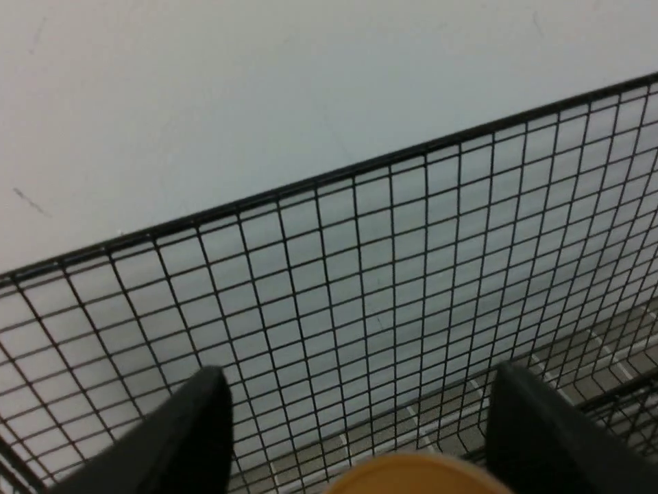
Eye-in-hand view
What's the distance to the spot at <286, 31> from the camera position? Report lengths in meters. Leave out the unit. 0.431
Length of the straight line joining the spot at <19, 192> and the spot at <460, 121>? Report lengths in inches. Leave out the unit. 13.3
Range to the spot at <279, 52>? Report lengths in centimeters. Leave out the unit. 43.7
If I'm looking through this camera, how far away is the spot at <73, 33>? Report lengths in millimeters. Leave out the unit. 387
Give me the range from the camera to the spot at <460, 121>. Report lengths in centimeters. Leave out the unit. 51.7
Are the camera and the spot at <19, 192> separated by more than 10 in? yes
